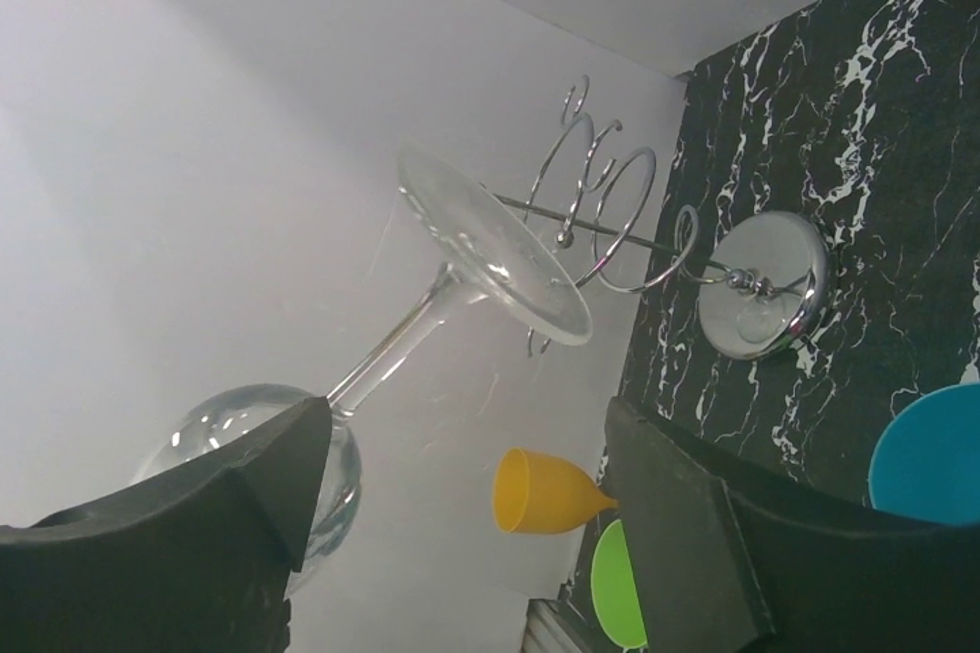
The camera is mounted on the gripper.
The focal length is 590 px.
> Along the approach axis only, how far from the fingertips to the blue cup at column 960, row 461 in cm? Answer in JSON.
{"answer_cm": 4.0}
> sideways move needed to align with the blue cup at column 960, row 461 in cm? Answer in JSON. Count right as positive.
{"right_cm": 22.1}
